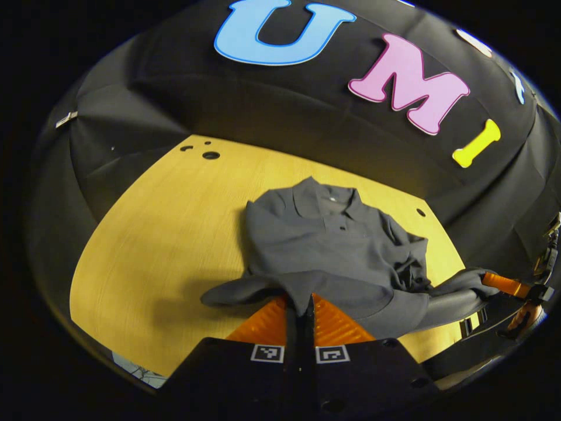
front-most of the yellow wooden table at pixel (162, 234), the dark grey polo shirt at pixel (325, 239) ... The yellow wooden table.
front-most of the point at (325, 110), the folded-in sleeve at pixel (413, 263) ... The folded-in sleeve at pixel (413, 263).
front-most of the point at (281, 123), the point at (296, 356) ... The point at (296, 356).
